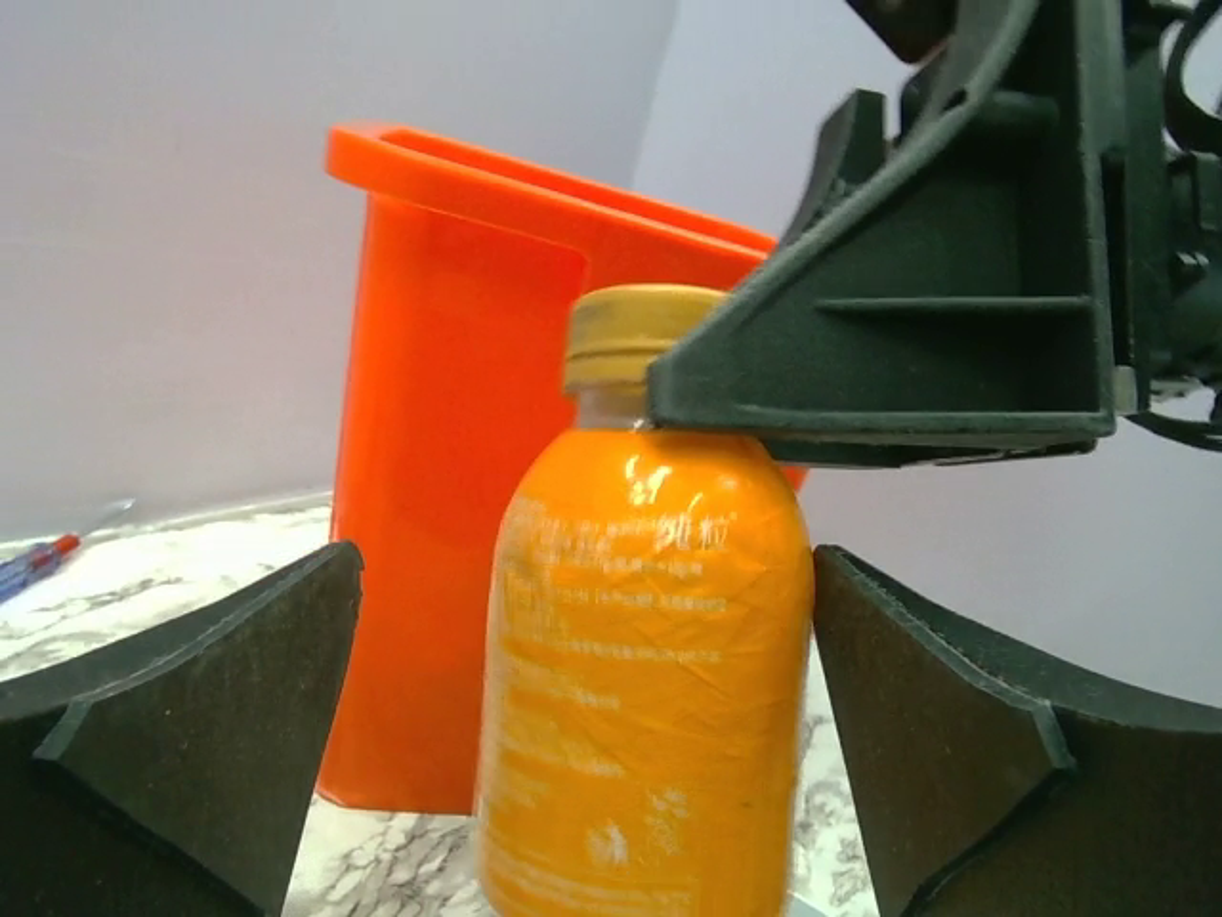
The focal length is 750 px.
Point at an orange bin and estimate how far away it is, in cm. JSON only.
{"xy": [485, 243], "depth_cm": 31.3}
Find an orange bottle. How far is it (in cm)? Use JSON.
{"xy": [652, 602], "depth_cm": 11.9}
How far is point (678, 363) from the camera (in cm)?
12.9
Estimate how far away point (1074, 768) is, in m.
0.064
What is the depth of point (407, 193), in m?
0.294
